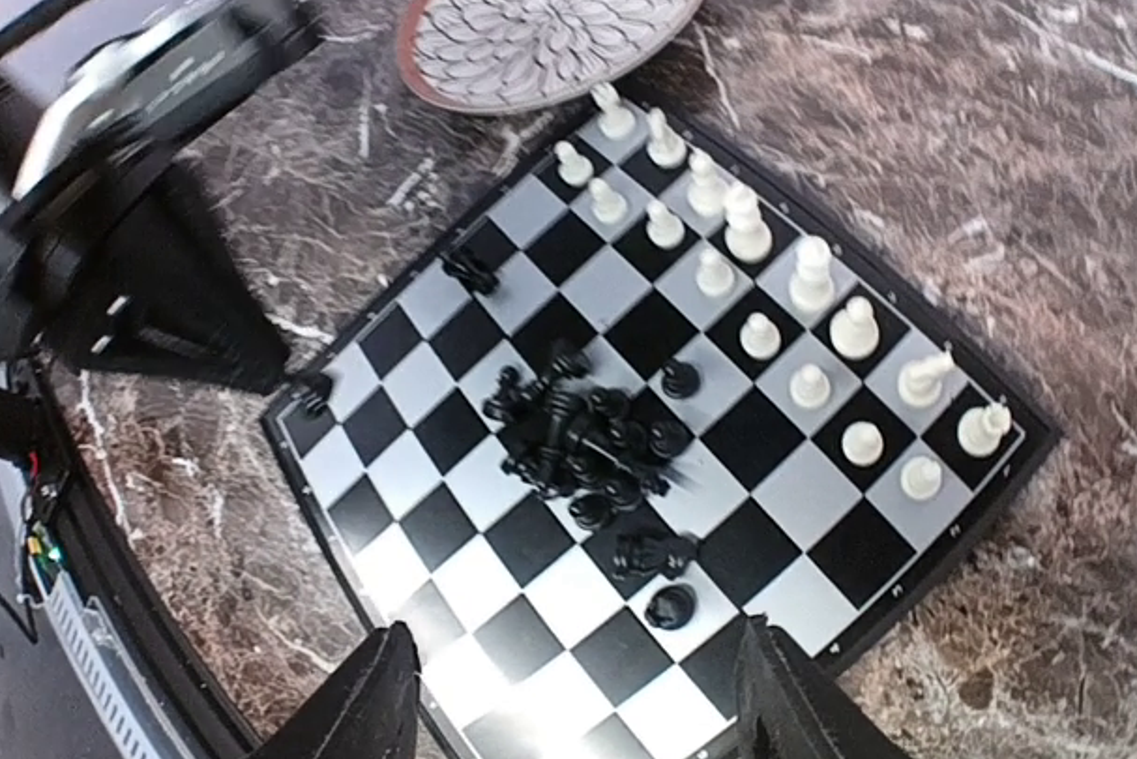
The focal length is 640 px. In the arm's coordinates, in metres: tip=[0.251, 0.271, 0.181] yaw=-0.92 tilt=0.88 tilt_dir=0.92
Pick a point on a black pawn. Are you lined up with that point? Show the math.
Black pawn: at (673, 606)
Spot straight below the gripper: (697, 617)
Error right in the picture ≈ -0.009 m
Error up in the picture ≈ 0.005 m
Picture right, in the arm's axes = (cos(yaw), sin(yaw)) = (cos(-0.92), sin(-0.92)) = (0.606, -0.796)
Picture up, in the arm's axes = (-sin(yaw), cos(yaw)) = (0.796, 0.606)
Move = error right × picture right + error up × picture up = -0.009 × (0.606, -0.796) + 0.005 × (0.796, 0.606) = (-0.001, 0.010) m
Target = tip + move = (0.251, 0.271) + (-0.001, 0.010) = (0.250, 0.281) m
Distance to move = √((-0.001)² + 0.010²) = 0.010 m
Lined up (within 0.02 m)? 0.010 < 0.02, so yes
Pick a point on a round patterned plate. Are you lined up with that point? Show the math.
Round patterned plate: at (551, 4)
Spot straight below the gripper: (697, 617)
Error right in the picture ≈ -0.065 m
Error up in the picture ≈ 0.359 m
Picture right, in the arm's axes = (cos(yaw), sin(yaw)) = (cos(-0.92), sin(-0.92)) = (0.606, -0.796)
Picture up, in the arm's axes = (-sin(yaw), cos(yaw)) = (0.796, 0.606)
Move = error right × picture right + error up × picture up = -0.065 × (0.606, -0.796) + 0.359 × (0.796, 0.606) = (0.246, 0.269) m
Target = tip + move = (0.251, 0.271) + (0.246, 0.269) = (0.497, 0.540) m
Distance to move = √(0.246² + 0.269²) = 0.365 m
Lined up (within 0.02 m)? 0.365 ≥ 0.02, so no
